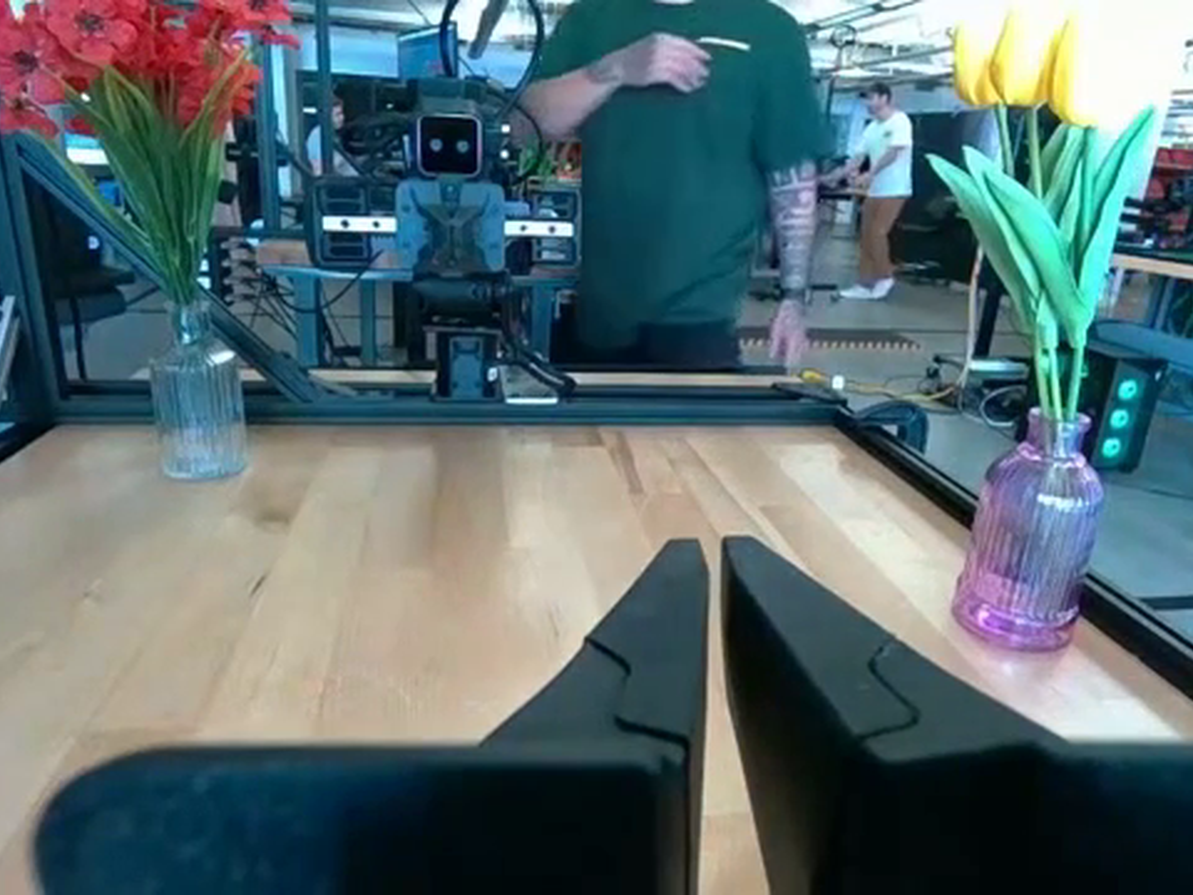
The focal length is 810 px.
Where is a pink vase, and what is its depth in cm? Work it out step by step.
Position in the image: (1015, 600)
Edge pixels: (1007, 647), (1057, 421)
Size in pixels = sqrt((1057 - 1007)**2 + (647 - 421)**2) = 231 px
True size ~ 12.8 cm
Distance from the camera = focal length * true size / size in pixels = 810 * 12.8 / 231 = 44.9 cm
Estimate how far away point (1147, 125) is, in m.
0.330
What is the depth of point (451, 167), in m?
0.621
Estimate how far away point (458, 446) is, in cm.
69.0
